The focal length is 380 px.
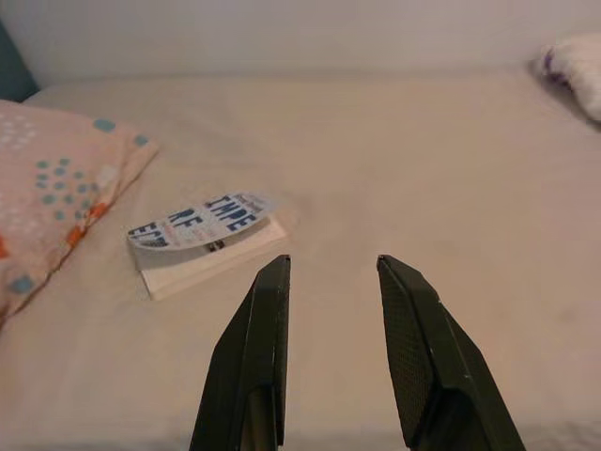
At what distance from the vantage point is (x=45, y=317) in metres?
0.45

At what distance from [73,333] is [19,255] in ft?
0.38

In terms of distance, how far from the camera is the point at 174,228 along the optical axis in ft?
1.77

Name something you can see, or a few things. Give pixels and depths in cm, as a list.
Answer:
- pillow (47, 189): 51.5 cm
- book (204, 241): 49.2 cm

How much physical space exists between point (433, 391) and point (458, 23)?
0.98 metres

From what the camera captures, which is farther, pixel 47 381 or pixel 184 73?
pixel 184 73

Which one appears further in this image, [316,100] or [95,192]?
[316,100]

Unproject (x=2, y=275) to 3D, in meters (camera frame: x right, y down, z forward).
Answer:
(-0.334, 0.062, 0.424)

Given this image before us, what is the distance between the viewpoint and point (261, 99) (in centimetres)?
84.3

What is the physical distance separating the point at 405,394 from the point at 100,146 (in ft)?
2.15

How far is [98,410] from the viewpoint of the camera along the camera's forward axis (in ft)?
1.22

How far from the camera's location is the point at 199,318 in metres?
0.44

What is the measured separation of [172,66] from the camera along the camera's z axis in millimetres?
917

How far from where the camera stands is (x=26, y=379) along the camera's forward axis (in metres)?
0.40

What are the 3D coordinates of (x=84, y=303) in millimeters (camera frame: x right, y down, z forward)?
(-266, 102, 467)

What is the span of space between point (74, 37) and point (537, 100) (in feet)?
3.41

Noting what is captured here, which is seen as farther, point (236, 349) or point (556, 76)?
point (556, 76)

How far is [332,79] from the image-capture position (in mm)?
895
